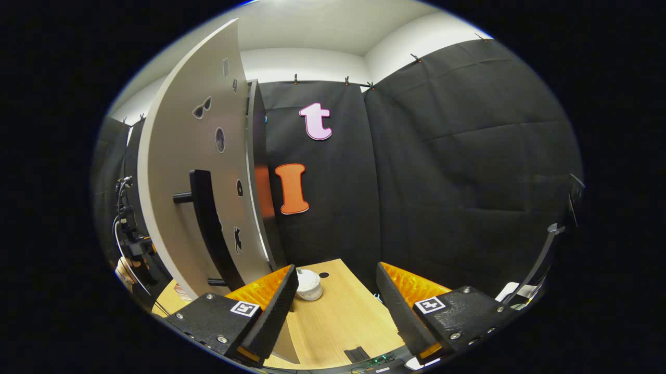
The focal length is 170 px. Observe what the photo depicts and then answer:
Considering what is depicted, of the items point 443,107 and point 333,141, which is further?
point 333,141

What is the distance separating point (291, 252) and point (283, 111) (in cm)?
102.8

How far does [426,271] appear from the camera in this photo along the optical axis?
2.500ft

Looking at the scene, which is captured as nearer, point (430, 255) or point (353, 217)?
point (430, 255)

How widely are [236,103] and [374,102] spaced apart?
97.0 cm

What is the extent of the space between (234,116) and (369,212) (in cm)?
98.8

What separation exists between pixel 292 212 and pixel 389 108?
0.955 m

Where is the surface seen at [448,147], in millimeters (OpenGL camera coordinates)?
(522, 229, -614)

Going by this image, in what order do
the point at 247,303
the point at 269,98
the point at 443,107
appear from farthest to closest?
the point at 269,98 → the point at 443,107 → the point at 247,303

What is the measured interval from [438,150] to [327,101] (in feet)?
2.646

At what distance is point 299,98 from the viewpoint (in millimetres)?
938

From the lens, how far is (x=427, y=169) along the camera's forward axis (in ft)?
2.445

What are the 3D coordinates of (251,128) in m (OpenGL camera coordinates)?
(-0.237, 0.204, -0.403)

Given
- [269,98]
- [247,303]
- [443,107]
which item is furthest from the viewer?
[269,98]

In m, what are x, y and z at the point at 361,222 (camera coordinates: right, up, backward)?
(0.185, -0.235, -1.092)

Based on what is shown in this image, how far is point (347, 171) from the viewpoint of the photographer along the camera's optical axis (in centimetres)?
106.0

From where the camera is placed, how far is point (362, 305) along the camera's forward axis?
509mm

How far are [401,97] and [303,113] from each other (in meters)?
0.621

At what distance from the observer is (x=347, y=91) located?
41.36 inches

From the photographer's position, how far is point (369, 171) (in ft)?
3.576

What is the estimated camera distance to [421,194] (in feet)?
2.633

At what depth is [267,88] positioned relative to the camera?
2.815 feet
